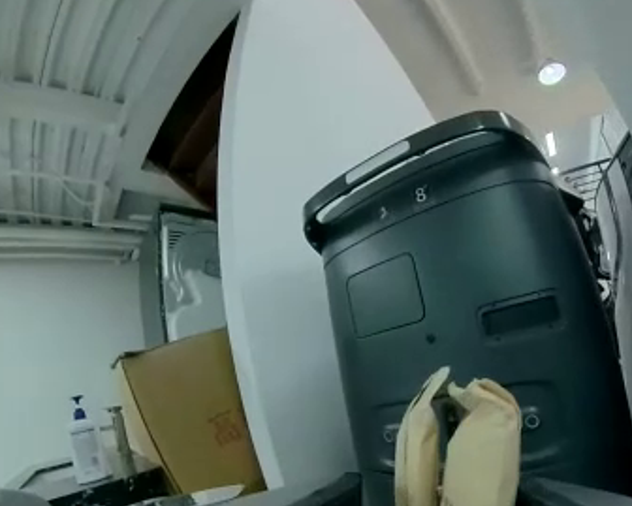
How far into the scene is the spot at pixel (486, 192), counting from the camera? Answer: 41.0 centimetres
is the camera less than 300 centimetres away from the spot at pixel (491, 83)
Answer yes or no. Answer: no
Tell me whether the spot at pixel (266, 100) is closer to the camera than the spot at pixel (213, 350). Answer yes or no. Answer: no
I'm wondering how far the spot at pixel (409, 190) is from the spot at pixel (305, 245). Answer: 45.9 centimetres
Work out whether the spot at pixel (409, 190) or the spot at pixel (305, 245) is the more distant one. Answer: the spot at pixel (305, 245)
